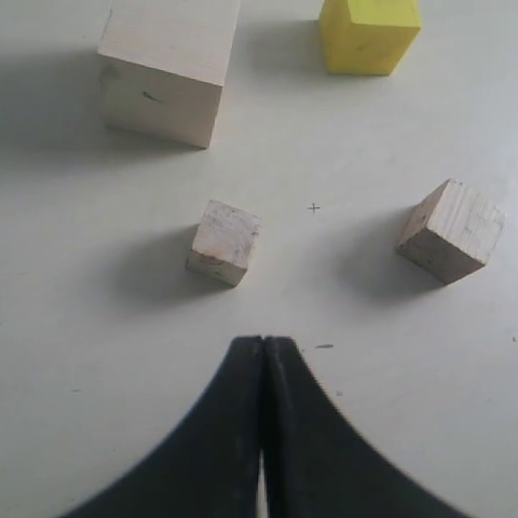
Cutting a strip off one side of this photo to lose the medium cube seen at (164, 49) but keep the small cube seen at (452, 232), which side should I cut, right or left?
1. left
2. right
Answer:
1
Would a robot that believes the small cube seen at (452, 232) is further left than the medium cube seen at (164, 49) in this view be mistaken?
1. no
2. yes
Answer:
2
